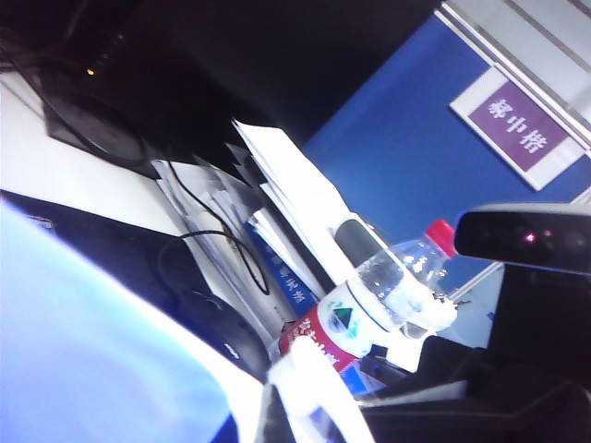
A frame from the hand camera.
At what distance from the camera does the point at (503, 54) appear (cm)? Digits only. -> 63.0
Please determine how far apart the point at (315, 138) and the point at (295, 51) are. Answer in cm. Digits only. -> 17.7
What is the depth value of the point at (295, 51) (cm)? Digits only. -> 55.5
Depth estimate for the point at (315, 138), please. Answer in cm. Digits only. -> 70.7
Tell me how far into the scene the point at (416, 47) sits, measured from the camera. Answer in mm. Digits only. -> 654
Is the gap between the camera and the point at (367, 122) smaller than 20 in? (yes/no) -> no
